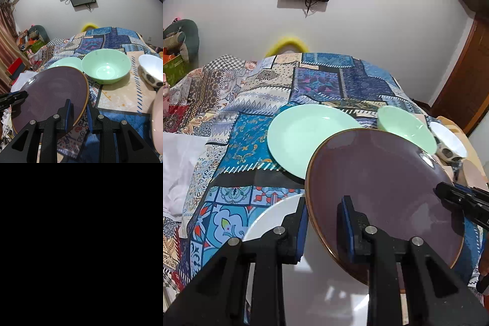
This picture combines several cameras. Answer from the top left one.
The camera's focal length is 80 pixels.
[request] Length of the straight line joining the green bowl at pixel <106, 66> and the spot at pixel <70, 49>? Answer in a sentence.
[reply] Between the green bowl at pixel <106, 66> and the spot at pixel <70, 49>, the distance is 37.6cm.
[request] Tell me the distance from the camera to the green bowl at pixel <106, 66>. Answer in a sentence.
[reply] The camera is separated from the green bowl at pixel <106, 66> by 25.5cm.
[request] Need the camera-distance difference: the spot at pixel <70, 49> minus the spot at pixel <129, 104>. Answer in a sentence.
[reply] The distance from the camera to the spot at pixel <70, 49> exceeds that to the spot at pixel <129, 104> by 39.2cm.
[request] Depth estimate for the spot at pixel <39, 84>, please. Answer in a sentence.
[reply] The spot at pixel <39, 84> has a depth from the camera of 18.6cm.
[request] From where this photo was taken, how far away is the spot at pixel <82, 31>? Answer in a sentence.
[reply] The estimated depth of the spot at pixel <82, 31> from the camera is 124.4cm.
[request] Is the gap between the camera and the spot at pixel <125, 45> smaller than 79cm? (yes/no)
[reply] Yes.
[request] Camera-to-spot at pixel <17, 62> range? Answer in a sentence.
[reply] Measured from the camera, the spot at pixel <17, 62> is 76.0cm away.
